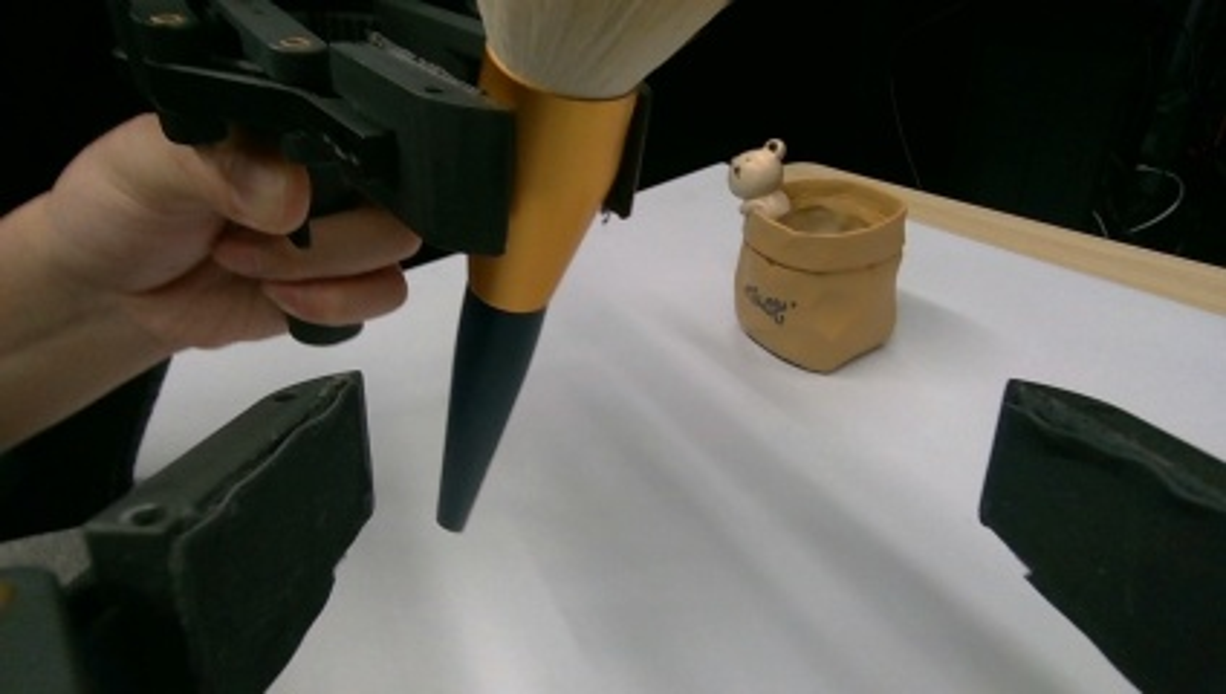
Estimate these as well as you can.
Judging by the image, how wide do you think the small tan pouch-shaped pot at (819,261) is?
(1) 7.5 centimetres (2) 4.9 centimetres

1

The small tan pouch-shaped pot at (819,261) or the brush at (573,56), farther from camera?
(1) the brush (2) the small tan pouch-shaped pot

2

